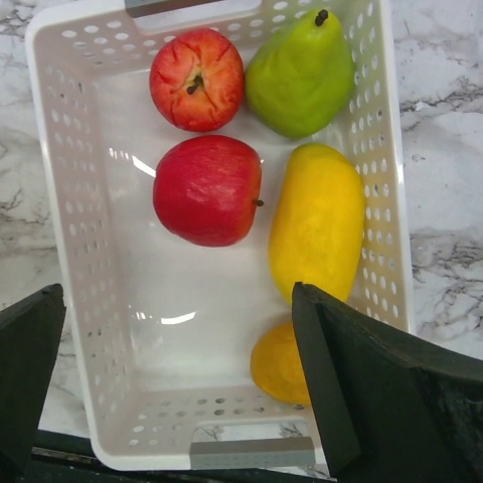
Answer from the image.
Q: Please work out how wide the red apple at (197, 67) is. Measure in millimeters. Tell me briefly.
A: Just about 60mm.
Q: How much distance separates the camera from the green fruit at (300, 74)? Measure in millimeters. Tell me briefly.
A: Roughly 226mm from the viewpoint.
